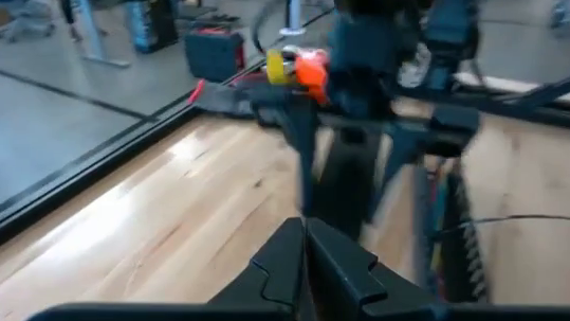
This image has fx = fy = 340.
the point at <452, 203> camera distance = 17 in
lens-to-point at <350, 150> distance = 12 in
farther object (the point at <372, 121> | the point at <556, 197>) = The point at <556, 197>
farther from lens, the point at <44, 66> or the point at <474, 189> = The point at <44, 66>
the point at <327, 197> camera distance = 11 in
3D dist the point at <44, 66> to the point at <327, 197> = 169 in
